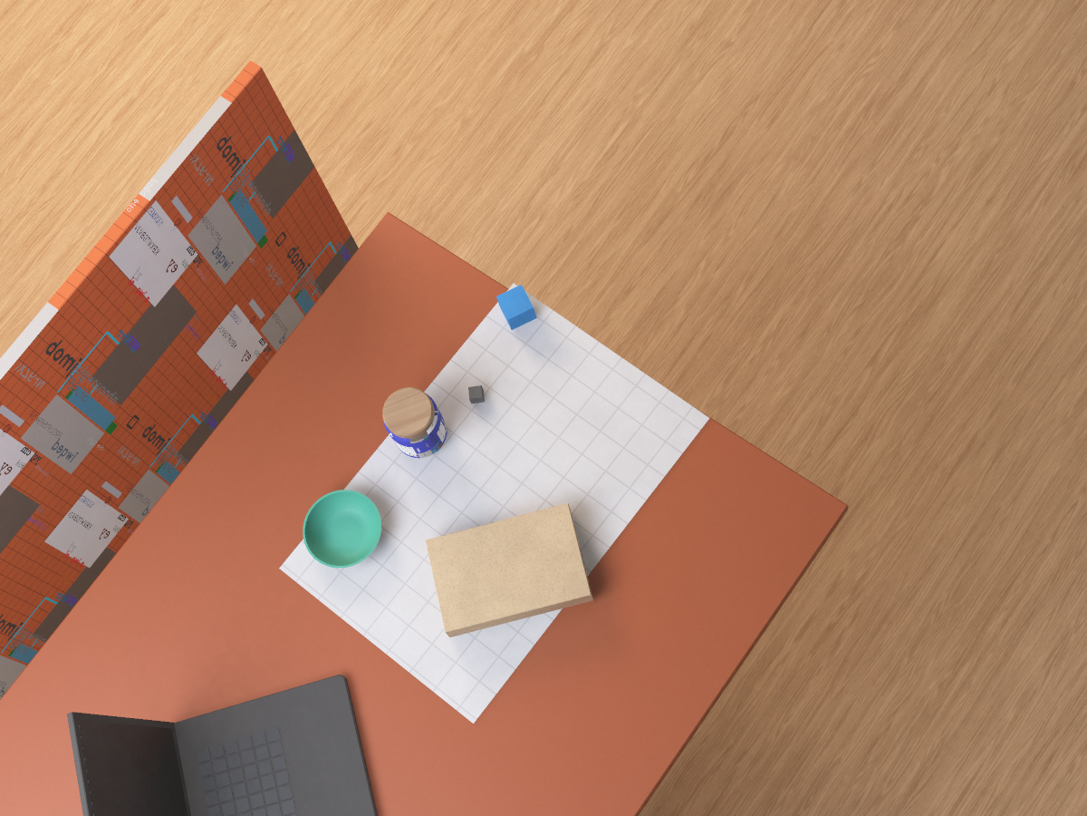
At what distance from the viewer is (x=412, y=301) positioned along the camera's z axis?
2.22 metres

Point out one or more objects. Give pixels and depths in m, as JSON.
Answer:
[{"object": "box", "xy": [508, 570], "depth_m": 2.038}, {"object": "block", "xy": [516, 306], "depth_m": 2.154}]

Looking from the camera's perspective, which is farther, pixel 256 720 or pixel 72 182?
pixel 72 182

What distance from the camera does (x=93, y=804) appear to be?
1.83 m

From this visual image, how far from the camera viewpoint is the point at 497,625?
2.05m

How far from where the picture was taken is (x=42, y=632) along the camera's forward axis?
96.39 inches

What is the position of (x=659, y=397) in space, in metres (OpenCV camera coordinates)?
(0.158, -0.014, 2.130)

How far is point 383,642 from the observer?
6.770 feet

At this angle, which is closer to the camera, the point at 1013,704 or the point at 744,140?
the point at 1013,704

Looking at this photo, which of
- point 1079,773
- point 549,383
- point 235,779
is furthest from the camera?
point 1079,773

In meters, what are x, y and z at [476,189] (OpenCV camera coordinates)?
(-0.133, -0.434, 3.118)

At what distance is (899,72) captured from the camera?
309.5 cm

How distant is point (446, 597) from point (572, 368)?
364mm

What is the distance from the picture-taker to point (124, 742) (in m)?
1.93

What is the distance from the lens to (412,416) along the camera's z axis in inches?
80.95

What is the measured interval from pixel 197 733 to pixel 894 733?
1245 millimetres

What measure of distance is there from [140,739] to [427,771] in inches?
14.25

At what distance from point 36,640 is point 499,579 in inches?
33.66
